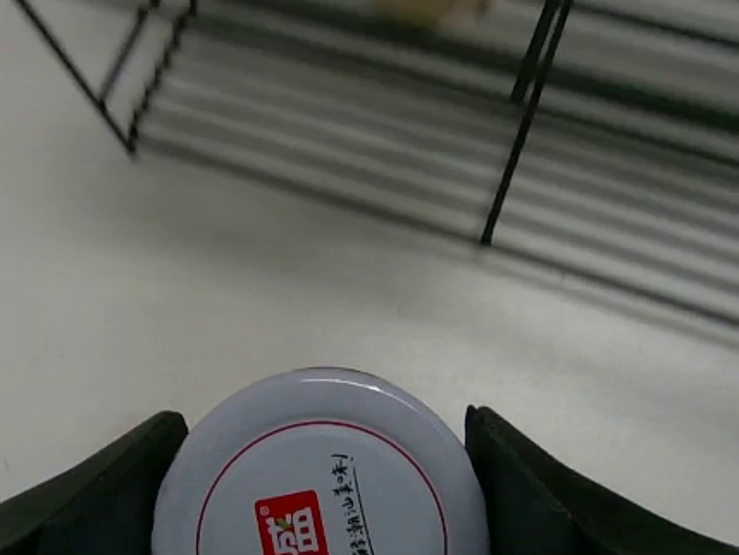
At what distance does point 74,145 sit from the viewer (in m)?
0.41

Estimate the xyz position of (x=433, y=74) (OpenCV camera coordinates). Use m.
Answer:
(0.037, -0.117, 0.409)

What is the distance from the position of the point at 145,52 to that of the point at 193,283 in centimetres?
15.6

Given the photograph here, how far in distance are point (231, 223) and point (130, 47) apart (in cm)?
13.8

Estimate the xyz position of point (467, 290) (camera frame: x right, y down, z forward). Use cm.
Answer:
(5.2, 0.7, 36.5)

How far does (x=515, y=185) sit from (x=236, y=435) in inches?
11.62

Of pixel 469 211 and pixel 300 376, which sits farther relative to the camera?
pixel 469 211

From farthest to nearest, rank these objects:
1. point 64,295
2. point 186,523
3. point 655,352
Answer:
1. point 64,295
2. point 655,352
3. point 186,523

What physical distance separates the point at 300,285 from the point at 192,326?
63 millimetres

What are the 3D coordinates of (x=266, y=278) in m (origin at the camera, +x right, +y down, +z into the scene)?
(-0.057, 0.001, 0.373)

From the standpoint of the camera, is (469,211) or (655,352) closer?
(655,352)

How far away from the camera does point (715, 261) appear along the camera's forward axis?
14.27 inches

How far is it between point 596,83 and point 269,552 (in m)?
0.17

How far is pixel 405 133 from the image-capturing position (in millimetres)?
397

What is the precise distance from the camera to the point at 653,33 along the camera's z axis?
41.1cm

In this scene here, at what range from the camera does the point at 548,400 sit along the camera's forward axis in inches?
13.50

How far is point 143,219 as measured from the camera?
389 millimetres

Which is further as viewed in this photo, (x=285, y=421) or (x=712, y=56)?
(x=712, y=56)

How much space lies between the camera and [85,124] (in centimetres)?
41.2

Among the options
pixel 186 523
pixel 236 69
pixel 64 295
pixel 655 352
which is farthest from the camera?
pixel 236 69

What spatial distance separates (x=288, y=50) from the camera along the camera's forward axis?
0.42 meters

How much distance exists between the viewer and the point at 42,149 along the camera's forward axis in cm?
40.8

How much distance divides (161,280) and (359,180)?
0.406ft
